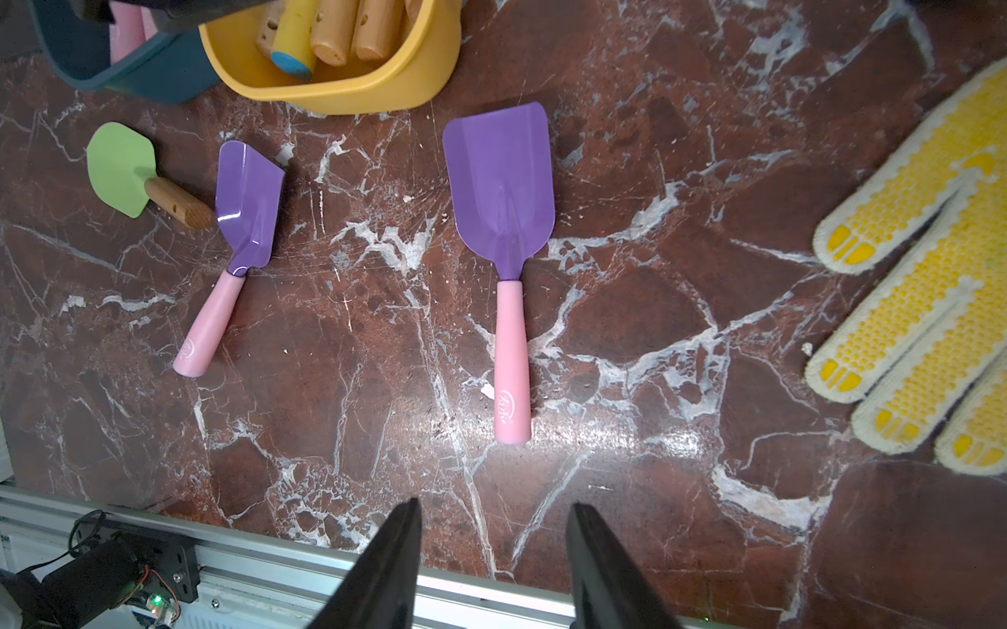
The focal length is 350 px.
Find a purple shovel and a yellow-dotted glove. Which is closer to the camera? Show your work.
Purple shovel: at (249, 177), depth ~ 29.1 cm
Yellow-dotted glove: at (872, 355), depth ~ 19.4 cm
Comparison: 19.4 < 29.1
Answer: yellow-dotted glove
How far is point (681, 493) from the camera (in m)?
0.239
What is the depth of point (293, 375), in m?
0.323
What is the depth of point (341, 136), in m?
0.278
